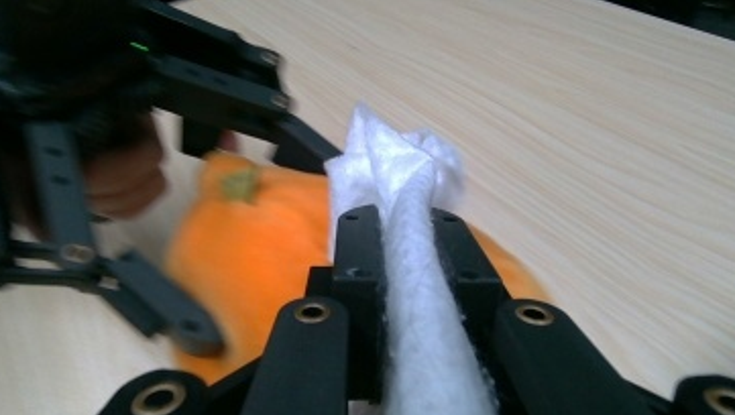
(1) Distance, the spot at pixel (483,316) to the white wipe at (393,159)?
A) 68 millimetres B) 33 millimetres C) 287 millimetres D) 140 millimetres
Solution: A
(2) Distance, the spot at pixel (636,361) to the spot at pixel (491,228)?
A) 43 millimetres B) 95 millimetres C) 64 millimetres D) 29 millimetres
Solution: B
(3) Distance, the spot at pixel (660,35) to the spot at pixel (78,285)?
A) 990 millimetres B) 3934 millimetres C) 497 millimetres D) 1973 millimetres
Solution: C
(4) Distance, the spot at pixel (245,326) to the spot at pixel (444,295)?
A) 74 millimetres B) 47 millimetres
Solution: B
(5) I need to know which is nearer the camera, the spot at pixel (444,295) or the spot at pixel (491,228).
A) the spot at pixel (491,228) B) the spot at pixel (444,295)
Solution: B
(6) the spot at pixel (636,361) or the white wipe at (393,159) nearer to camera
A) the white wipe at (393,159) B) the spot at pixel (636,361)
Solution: A
